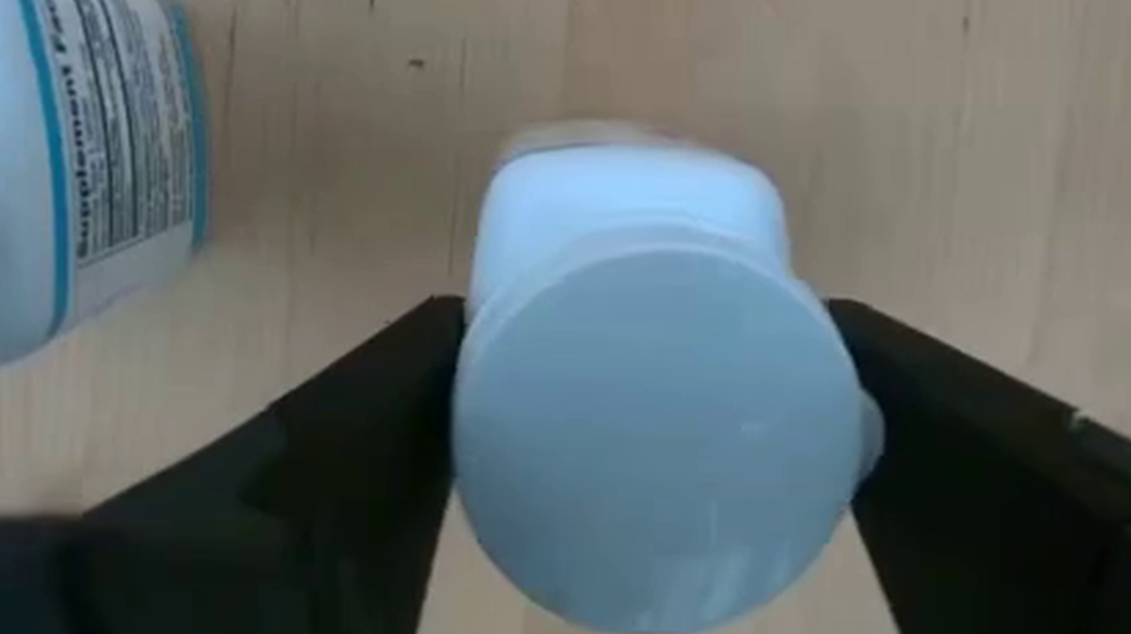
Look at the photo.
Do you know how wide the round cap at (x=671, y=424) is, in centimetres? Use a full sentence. Side to side, the width of the round cap at (x=671, y=424) is about 4 cm.
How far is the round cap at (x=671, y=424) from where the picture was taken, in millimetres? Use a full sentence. The z-distance from the camera to the round cap at (x=671, y=424) is 83 mm.
